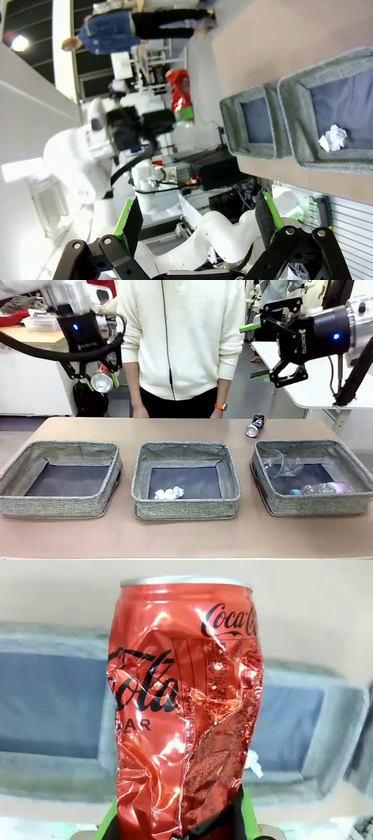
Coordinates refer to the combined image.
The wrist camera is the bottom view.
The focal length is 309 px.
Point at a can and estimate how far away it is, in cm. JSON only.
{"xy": [185, 730], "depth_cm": 10.1}
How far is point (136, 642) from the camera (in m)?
0.096
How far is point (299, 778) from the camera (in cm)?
52.6
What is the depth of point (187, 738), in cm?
10.1
